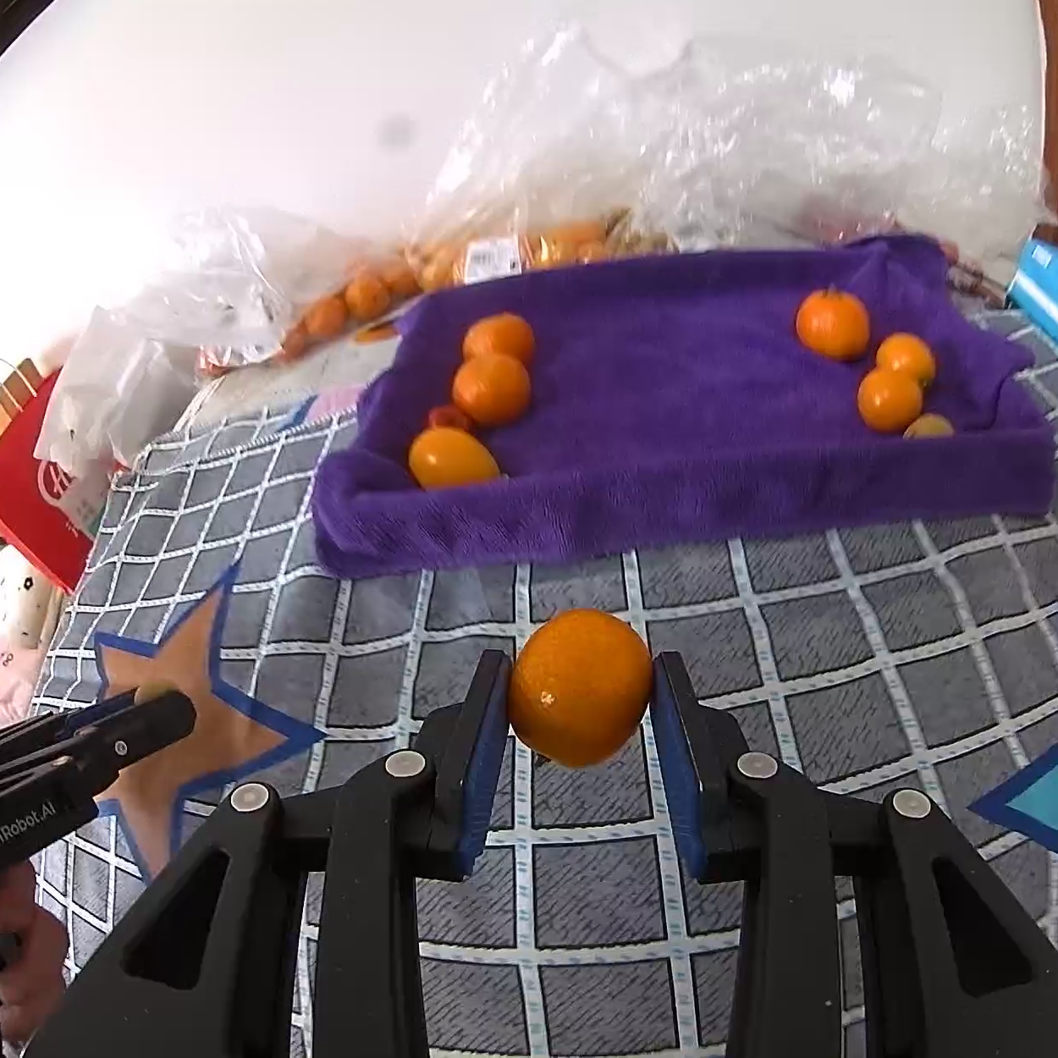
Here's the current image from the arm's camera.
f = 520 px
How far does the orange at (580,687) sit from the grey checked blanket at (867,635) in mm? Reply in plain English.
Approximately 123 mm.
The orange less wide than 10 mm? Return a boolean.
false
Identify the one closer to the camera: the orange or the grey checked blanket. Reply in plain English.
The orange.
